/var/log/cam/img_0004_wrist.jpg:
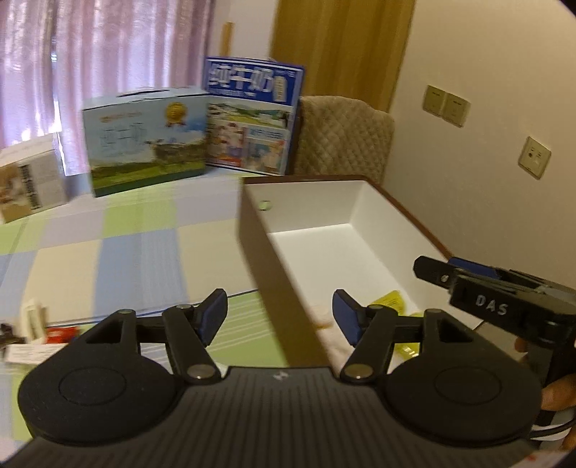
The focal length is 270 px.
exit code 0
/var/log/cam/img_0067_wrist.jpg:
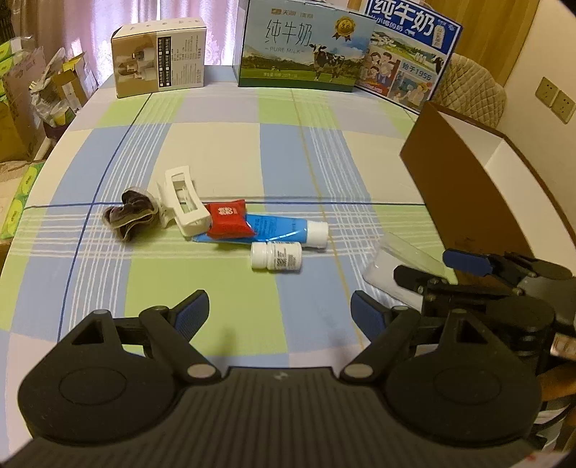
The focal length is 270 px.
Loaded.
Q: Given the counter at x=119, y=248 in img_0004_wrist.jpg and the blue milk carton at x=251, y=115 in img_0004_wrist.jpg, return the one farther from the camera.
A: the blue milk carton
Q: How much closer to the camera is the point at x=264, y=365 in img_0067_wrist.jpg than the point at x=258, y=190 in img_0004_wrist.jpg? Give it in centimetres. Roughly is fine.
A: 22 centimeters
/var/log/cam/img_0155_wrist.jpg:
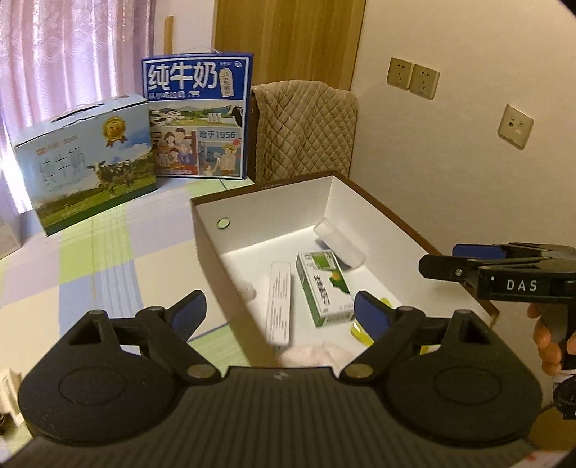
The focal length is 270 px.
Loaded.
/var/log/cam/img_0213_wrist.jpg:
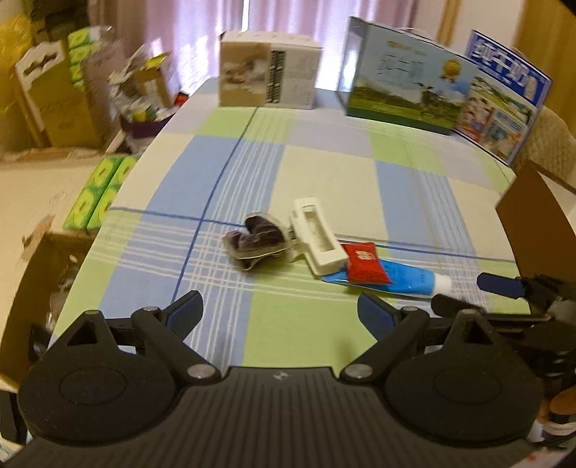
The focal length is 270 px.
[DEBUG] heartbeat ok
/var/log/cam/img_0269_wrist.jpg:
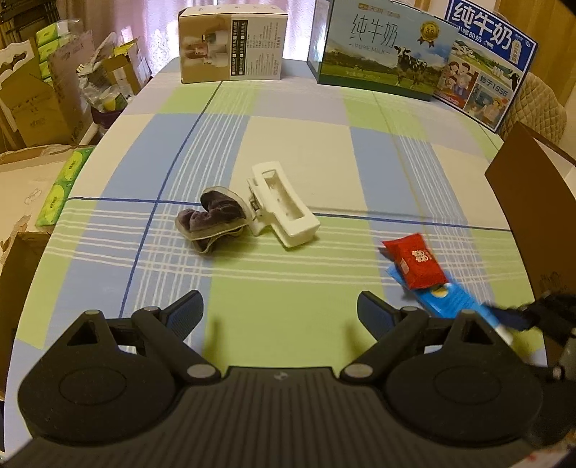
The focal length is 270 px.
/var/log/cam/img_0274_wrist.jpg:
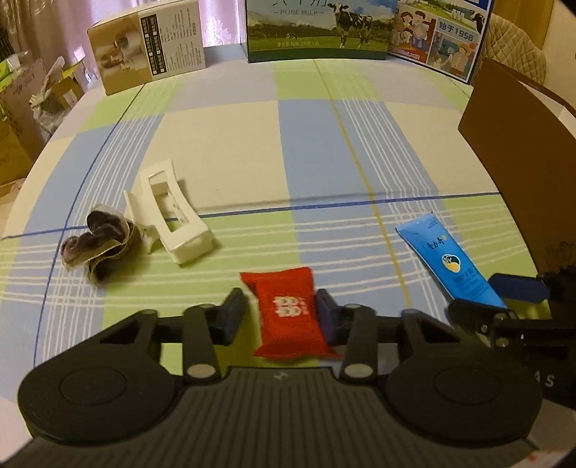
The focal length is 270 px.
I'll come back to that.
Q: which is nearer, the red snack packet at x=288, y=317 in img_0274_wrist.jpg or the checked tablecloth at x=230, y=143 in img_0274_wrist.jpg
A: the red snack packet
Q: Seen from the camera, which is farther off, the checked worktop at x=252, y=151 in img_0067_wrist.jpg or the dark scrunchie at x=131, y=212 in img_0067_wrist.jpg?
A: the checked worktop
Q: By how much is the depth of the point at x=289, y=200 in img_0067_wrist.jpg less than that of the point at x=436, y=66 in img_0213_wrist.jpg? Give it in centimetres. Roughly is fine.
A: 7 centimeters
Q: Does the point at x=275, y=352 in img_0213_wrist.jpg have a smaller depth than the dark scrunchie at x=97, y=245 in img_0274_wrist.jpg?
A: no
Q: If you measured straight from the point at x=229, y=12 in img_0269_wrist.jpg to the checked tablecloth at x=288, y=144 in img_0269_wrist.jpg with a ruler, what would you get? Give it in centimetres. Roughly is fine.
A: 26 centimeters
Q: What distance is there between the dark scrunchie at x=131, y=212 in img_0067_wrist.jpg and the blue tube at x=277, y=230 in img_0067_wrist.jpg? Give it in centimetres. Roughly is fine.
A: 15 centimeters
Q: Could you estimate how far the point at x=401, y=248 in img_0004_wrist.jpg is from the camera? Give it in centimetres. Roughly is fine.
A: 43 centimeters
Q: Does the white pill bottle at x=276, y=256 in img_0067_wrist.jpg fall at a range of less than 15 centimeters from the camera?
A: no
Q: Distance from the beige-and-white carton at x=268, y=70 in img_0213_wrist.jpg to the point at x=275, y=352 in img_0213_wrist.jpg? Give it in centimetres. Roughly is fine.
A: 44 centimeters
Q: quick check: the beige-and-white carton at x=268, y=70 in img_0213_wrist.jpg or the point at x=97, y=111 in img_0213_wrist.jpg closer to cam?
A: the beige-and-white carton at x=268, y=70 in img_0213_wrist.jpg
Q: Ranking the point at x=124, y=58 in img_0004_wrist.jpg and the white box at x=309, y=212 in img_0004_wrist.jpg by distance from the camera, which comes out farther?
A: the point at x=124, y=58 in img_0004_wrist.jpg
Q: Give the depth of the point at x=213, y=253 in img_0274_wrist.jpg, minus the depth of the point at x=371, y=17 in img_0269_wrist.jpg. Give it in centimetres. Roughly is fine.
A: -15 centimeters
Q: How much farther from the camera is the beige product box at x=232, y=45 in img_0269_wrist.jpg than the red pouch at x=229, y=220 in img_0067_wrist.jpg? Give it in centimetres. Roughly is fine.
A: 12 centimeters
